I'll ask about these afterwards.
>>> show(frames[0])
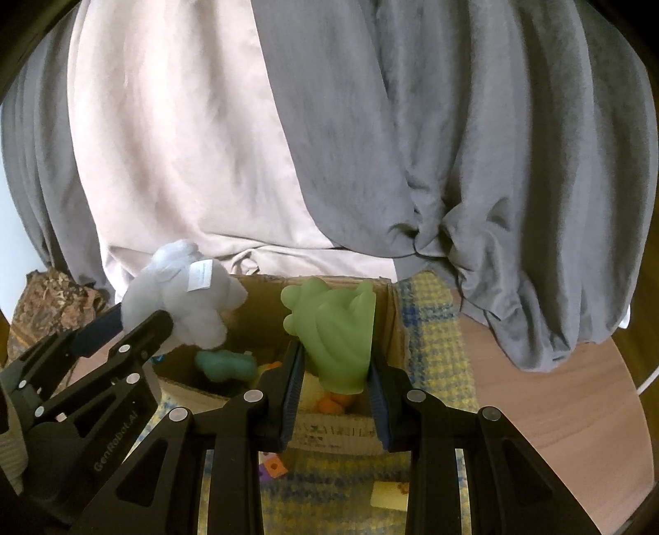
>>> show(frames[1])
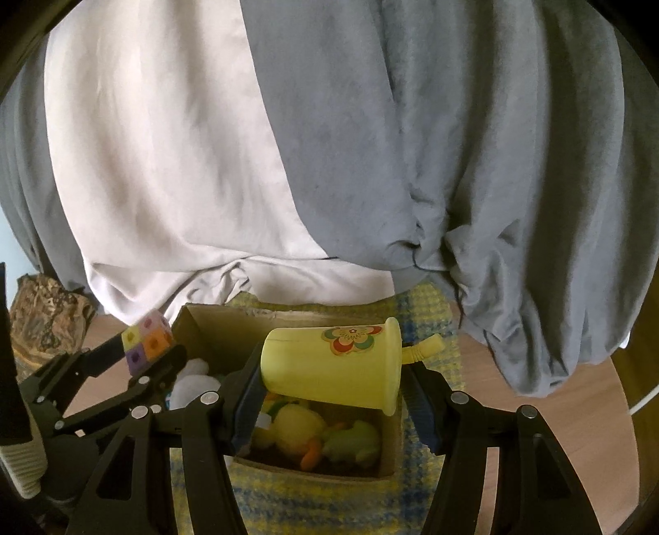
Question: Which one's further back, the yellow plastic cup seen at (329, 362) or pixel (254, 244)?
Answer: pixel (254, 244)

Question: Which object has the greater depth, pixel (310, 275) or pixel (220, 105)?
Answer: pixel (310, 275)

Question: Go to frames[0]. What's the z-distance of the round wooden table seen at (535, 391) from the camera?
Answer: 276 mm

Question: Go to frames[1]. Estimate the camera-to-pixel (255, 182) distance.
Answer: 357 mm

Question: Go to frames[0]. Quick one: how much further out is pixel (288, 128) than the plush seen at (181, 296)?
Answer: 207 mm

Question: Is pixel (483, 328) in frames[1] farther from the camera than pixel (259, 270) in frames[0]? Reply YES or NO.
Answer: NO

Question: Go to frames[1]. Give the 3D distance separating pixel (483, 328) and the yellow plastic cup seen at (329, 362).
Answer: 368 mm

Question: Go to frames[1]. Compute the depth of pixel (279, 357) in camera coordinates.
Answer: 98 mm

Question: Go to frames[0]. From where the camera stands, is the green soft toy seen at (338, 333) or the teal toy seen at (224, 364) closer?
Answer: the green soft toy

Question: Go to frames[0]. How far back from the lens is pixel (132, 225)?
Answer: 306 mm

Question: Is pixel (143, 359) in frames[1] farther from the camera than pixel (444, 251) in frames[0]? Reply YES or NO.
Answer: NO

